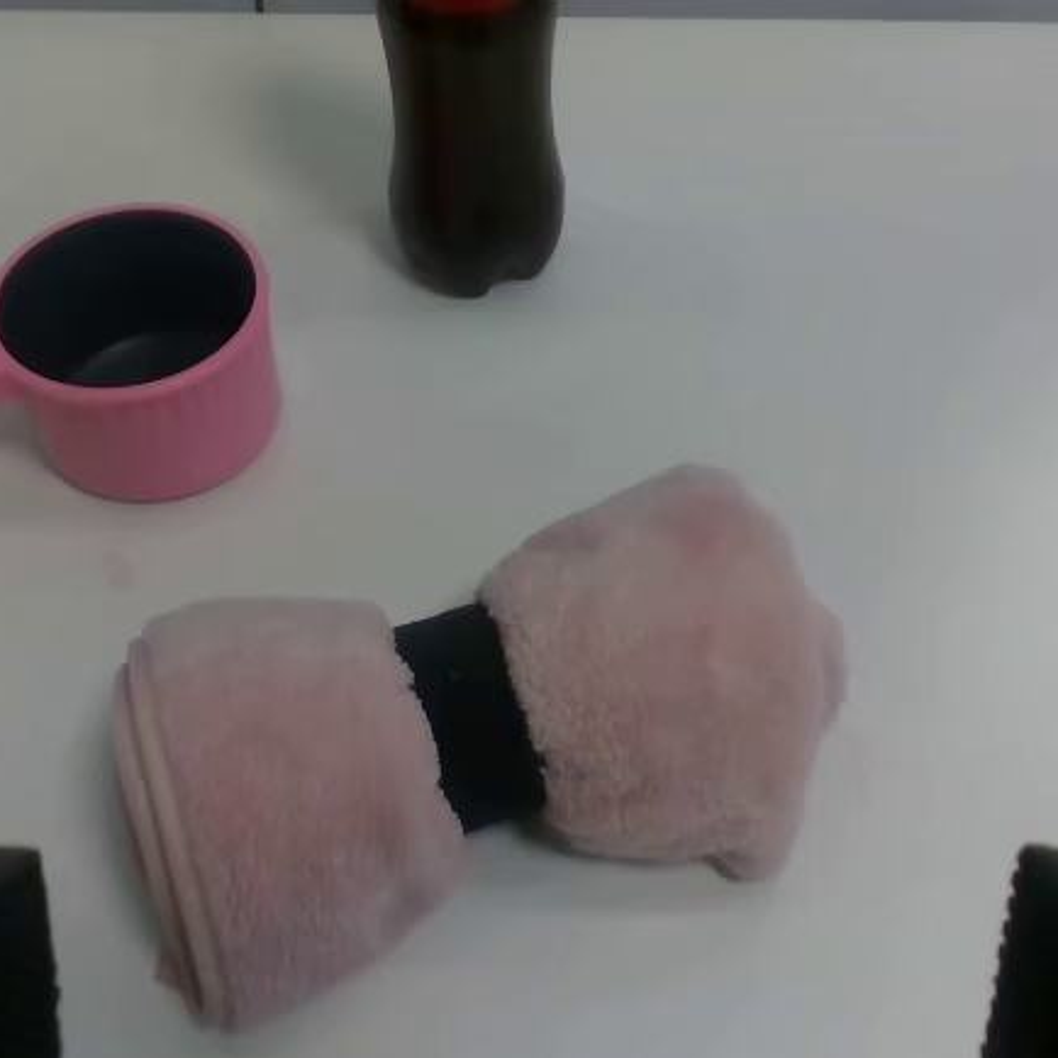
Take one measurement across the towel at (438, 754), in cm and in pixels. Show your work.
Real span ~ 18.5 cm
Edge pixels: (135, 840), (842, 641)
Apparent span = sqrt((842 - 135)**2 + (840 - 641)**2) = 734 px
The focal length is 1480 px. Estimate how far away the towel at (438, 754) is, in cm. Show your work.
Depth = focal length * real span / apparent span = 1480 * 18.5 / 734 = 37.3 cm
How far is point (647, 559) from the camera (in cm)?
37.7
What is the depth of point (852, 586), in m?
0.471
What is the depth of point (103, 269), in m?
0.504
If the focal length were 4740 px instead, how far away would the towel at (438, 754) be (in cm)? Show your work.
Depth = focal length * real span / apparent span = 4740 * 18.5 / 734 = 119.5 cm
